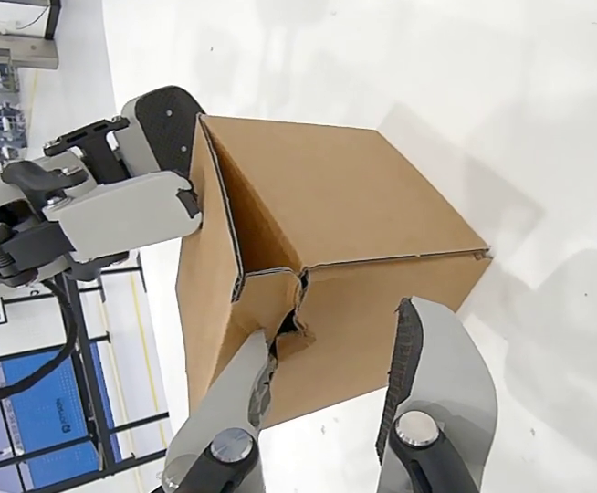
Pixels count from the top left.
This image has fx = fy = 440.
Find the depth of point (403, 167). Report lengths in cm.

17.8

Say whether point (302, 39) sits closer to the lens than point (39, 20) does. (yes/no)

yes

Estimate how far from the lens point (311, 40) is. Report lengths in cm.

23.3

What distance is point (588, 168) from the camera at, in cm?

12.4

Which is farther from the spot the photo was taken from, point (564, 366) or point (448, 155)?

point (448, 155)

